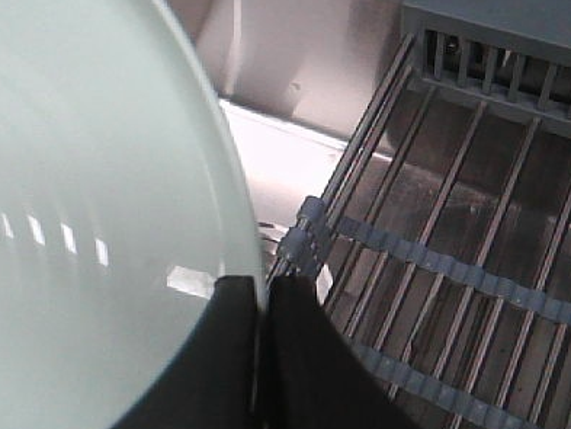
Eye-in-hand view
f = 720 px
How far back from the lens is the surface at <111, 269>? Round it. Roughly 15cm from the viewpoint.
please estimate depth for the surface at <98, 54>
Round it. The surface at <98, 54> sits about 15cm away.
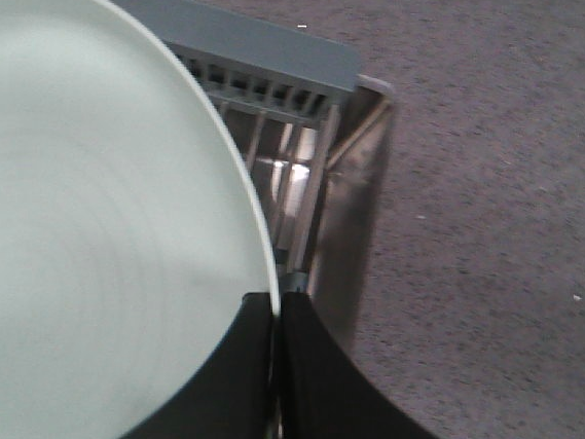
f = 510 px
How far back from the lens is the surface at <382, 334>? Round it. Roughly 34cm from the viewpoint.
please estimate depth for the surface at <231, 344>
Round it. The surface at <231, 344> sits about 9cm away.
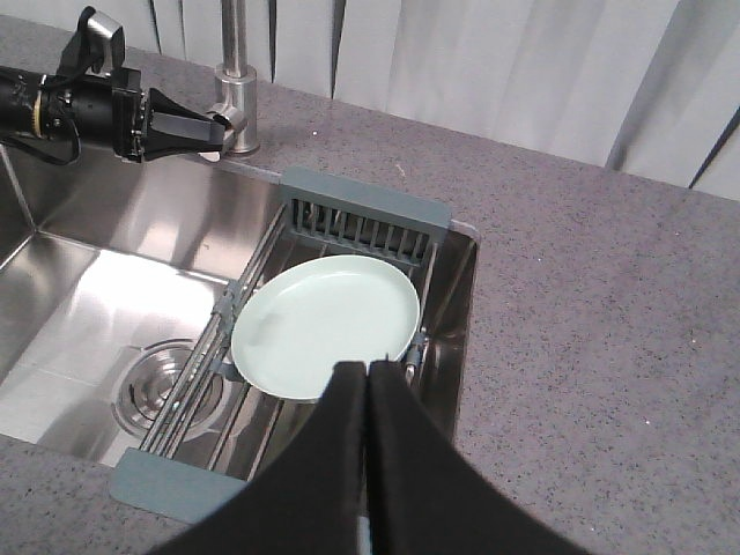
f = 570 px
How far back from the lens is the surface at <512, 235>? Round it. Roughly 62cm from the viewpoint.
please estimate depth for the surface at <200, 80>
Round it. The surface at <200, 80> sits about 74cm away.
